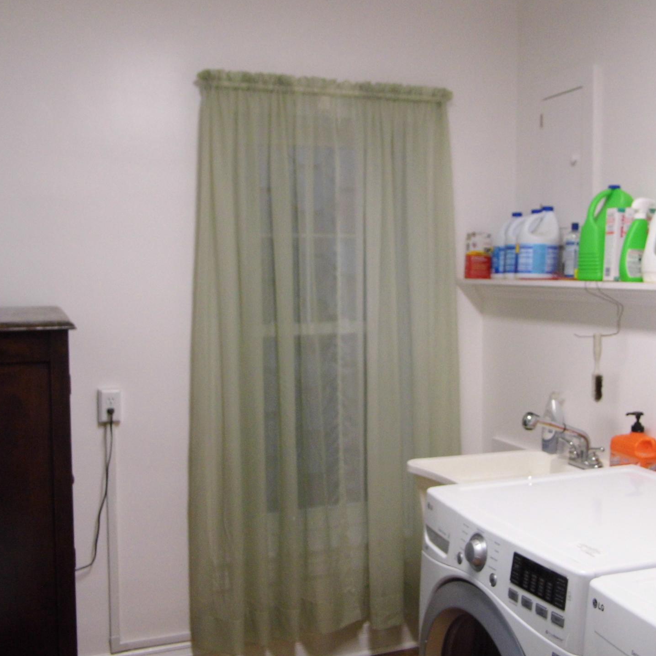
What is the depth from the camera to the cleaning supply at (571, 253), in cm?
270.9
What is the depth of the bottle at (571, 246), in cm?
270.9
